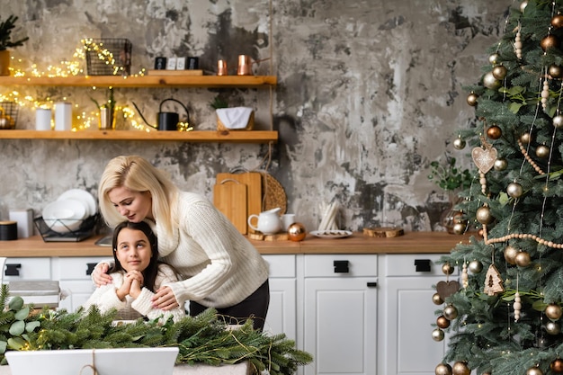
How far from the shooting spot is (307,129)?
13.9ft

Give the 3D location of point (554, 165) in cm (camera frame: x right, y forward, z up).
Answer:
(101, 239, 8)

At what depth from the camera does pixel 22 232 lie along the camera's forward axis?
13.4ft

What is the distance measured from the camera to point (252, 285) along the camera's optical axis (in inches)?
108

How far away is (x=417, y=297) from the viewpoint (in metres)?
3.73

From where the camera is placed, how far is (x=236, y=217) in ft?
13.6

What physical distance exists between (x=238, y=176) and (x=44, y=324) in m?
2.39

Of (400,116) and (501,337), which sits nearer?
(501,337)

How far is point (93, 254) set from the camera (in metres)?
3.63

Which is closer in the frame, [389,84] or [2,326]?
[2,326]

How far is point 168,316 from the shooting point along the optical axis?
2.13 metres

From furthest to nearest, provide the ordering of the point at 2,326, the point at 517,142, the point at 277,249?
the point at 277,249 > the point at 517,142 > the point at 2,326

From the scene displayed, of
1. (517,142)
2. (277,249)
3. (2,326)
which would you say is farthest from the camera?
(277,249)

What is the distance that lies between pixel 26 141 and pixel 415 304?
267 cm

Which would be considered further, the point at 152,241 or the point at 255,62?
the point at 255,62

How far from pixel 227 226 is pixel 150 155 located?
5.87 ft

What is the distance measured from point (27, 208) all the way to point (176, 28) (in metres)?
1.52

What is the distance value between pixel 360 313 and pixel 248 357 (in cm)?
197

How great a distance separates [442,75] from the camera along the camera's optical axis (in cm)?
421

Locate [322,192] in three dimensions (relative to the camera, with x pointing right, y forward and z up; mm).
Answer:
(269, 4246, -35)

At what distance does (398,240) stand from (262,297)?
1.33 metres

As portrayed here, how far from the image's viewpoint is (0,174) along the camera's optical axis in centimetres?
421

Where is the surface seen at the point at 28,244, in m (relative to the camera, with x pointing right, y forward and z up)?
(-1.50, 3.82, -0.33)
